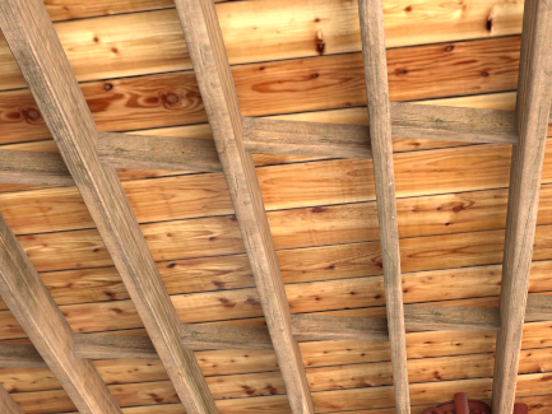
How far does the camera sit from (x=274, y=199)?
5070mm

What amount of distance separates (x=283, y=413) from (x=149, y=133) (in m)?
2.81

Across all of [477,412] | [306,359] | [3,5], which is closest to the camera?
[3,5]

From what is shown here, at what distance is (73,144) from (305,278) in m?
1.70

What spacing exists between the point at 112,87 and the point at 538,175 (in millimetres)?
1712

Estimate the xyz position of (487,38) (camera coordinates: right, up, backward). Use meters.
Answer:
(0.78, 0.62, -4.28)

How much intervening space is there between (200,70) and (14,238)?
5.52 ft

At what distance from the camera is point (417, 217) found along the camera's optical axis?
17.1ft

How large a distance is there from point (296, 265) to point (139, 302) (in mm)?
800

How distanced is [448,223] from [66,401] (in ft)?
9.02

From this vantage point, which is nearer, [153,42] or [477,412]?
[153,42]

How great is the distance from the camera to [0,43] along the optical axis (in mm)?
4244

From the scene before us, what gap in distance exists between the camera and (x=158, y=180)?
194 inches

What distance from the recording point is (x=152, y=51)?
429 cm

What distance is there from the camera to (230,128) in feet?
13.9

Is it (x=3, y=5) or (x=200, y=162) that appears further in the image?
(x=200, y=162)

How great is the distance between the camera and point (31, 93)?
14.7ft

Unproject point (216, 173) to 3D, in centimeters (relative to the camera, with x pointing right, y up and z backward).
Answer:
(-26, 14, -491)

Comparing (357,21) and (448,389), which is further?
(448,389)

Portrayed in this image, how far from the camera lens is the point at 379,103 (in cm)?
416

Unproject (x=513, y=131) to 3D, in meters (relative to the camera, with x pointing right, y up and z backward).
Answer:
(0.95, 0.30, -4.55)

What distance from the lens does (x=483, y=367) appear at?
21.3 feet

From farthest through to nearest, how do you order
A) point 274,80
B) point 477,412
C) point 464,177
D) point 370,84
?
point 477,412, point 464,177, point 274,80, point 370,84
